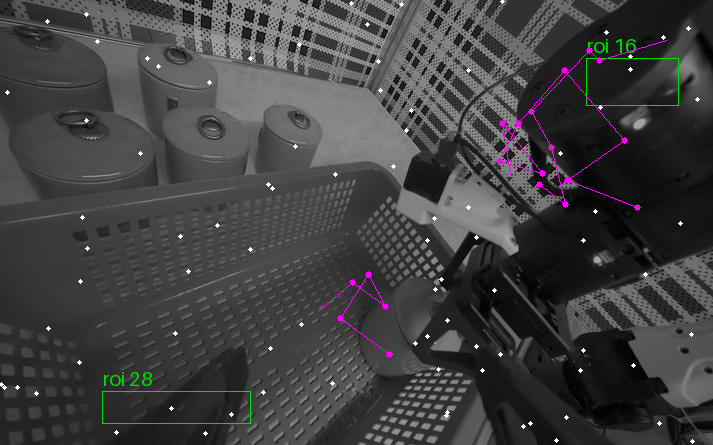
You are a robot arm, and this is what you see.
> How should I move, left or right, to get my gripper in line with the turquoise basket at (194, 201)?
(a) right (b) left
b
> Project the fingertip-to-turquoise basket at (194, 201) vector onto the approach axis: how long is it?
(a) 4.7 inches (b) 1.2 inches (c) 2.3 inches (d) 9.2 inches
a
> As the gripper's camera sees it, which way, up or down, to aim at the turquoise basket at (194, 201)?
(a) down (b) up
b
